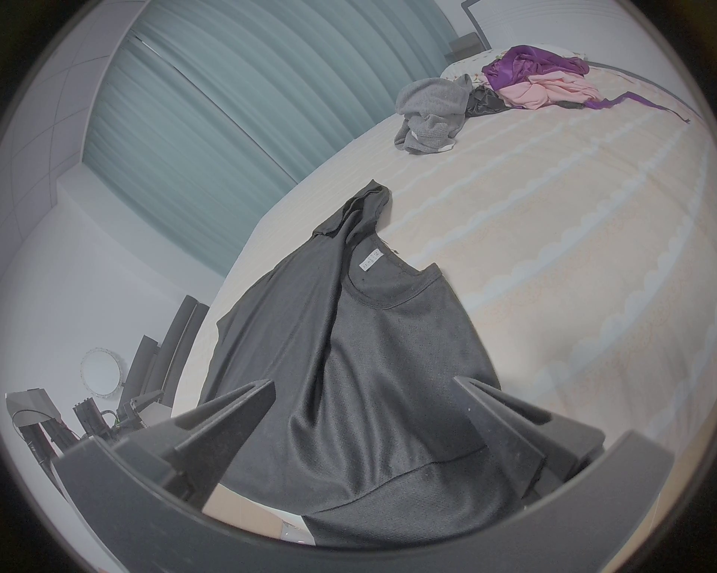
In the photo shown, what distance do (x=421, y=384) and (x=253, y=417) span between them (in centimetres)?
10.7

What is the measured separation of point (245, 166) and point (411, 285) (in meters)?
1.79

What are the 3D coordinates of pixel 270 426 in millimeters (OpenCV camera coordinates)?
(-100, 160, 180)

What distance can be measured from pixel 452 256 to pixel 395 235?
89 millimetres

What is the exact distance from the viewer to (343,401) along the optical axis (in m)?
0.15

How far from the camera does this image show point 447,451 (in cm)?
8.8

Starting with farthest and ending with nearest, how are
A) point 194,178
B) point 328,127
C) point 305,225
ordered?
point 194,178 → point 328,127 → point 305,225

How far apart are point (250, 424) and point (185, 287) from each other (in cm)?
258.5

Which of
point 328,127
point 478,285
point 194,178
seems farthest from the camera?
point 194,178

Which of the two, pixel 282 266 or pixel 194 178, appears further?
pixel 194 178

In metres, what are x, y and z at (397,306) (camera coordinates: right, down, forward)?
(0.037, 0.018, 0.178)

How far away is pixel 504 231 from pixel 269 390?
0.709 feet

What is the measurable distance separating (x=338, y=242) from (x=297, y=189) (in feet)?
3.14

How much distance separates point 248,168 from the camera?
4.304 ft

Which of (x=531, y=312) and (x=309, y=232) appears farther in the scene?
(x=309, y=232)

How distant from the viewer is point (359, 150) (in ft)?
2.23

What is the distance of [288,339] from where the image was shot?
24.8 cm

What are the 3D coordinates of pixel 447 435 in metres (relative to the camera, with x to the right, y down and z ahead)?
(0.055, 0.091, 0.095)

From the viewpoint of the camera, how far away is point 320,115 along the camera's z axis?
3.528 ft

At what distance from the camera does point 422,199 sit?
24.8cm

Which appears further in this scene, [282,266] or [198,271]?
[198,271]

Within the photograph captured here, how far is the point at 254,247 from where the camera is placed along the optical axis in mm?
819

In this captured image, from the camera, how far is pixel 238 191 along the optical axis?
1.45 m
